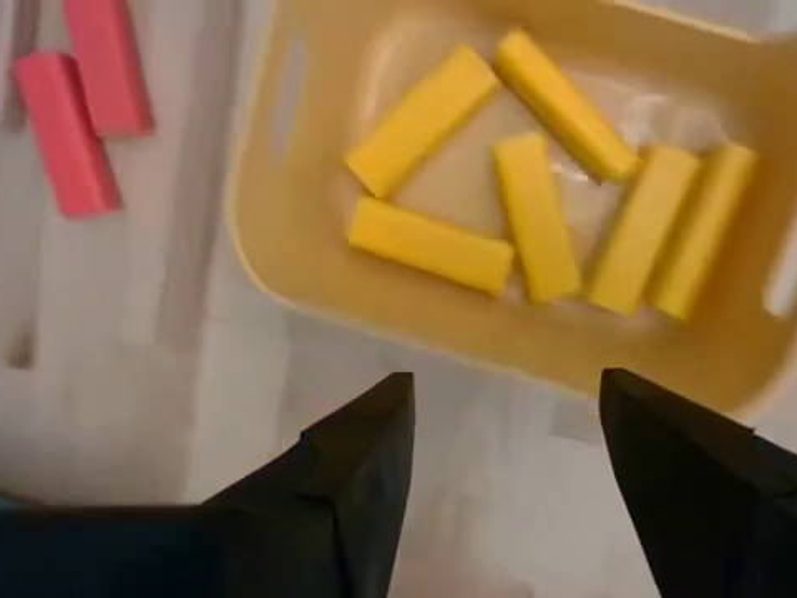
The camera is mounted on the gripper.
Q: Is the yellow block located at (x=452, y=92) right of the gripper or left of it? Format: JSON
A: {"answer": "left"}
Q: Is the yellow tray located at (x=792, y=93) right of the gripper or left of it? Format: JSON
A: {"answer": "right"}
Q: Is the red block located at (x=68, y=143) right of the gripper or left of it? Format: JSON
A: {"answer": "left"}
